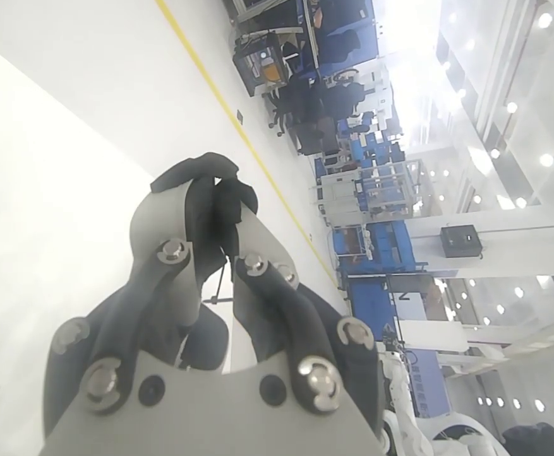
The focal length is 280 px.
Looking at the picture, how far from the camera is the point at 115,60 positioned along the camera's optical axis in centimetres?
113.4

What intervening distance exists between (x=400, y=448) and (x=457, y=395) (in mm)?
9061

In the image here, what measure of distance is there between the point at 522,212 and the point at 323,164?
13.660 ft

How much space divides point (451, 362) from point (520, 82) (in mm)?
7284

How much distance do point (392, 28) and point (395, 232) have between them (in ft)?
18.549

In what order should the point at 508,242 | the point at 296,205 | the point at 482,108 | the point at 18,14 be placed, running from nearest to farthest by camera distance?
the point at 18,14
the point at 296,205
the point at 508,242
the point at 482,108

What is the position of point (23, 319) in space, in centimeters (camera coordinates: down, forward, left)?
(8.1, 22.0, 22.3)

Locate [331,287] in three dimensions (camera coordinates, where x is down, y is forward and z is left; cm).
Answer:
(114.2, 629.0, -98.5)

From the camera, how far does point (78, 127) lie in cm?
27.3

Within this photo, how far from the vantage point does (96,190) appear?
11.71 inches

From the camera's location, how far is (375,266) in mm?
7232

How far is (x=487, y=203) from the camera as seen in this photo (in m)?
8.391

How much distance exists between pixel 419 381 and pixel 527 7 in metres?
8.897

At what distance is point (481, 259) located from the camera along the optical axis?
7.340 m

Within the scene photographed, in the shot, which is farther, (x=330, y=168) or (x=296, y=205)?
(x=330, y=168)

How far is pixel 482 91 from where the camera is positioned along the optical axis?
27.502ft

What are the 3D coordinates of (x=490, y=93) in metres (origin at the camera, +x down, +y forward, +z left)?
(-3.662, 8.352, -5.466)

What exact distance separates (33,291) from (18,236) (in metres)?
0.052

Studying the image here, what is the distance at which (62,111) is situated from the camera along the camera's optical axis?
255 mm

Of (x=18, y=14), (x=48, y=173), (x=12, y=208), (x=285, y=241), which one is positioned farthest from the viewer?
(x=285, y=241)

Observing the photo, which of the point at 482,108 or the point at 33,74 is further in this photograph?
the point at 482,108

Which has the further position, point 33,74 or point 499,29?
point 499,29

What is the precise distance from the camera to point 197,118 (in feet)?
5.985
